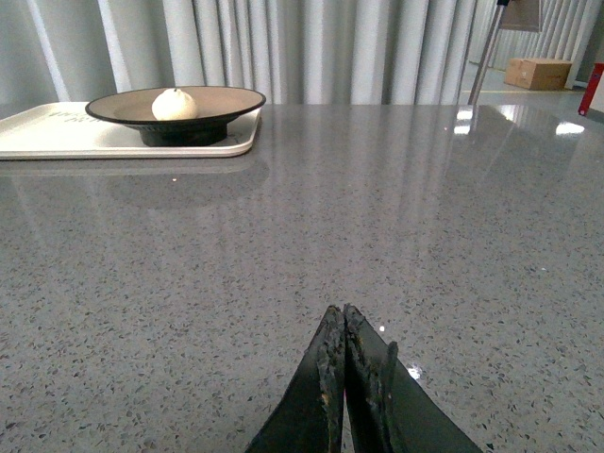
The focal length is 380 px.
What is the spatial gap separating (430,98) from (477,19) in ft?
0.482

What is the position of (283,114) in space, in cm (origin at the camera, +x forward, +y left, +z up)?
(64.7, 3.2, 20.1)

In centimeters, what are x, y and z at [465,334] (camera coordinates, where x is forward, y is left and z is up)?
(20.1, -8.8, -5.6)

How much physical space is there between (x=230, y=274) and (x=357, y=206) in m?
0.141

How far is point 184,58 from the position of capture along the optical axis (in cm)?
67.4

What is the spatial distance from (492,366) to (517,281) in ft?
0.272

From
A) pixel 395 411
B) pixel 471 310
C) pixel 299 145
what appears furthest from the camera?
pixel 299 145

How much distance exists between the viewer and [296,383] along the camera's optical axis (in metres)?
0.070

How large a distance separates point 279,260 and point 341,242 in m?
0.051

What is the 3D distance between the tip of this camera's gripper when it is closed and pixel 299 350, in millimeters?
99

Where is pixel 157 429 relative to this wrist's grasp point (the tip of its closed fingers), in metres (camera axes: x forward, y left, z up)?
(0.054, 0.068, -0.060)

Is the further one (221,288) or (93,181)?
(93,181)

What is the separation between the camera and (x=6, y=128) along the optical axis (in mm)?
543

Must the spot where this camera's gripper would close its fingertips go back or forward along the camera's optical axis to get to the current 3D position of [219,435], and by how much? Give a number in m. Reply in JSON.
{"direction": "forward", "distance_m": 0.052}

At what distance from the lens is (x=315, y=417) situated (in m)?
0.062

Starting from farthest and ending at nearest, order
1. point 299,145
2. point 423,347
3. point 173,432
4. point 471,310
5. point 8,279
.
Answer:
point 299,145 > point 8,279 > point 471,310 > point 423,347 > point 173,432

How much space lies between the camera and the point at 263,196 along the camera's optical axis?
1.165ft

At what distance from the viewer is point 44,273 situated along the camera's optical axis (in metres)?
0.249

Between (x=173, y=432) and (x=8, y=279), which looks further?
(x=8, y=279)

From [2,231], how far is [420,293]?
0.322m

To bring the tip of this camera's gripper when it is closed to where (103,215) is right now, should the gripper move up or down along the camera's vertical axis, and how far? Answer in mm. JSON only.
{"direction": "up", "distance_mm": 36}

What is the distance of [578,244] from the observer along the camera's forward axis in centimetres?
28.1

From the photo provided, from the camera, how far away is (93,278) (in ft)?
0.798

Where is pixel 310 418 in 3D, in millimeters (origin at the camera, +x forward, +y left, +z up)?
(62, -1, -31)

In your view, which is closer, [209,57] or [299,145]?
[299,145]

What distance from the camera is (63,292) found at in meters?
0.232

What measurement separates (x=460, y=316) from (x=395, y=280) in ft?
0.148
